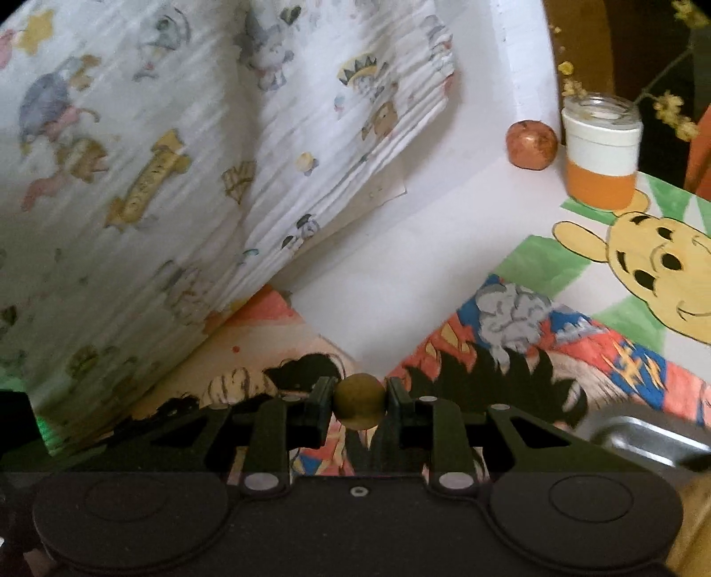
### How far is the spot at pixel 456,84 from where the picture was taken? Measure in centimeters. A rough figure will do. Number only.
29

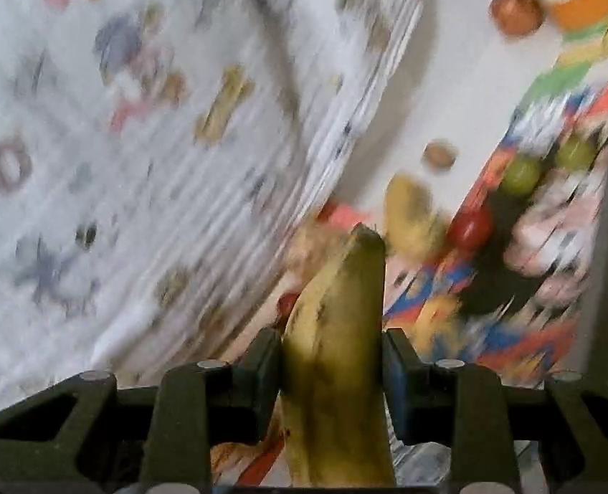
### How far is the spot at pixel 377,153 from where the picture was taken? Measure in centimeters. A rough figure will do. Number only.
53

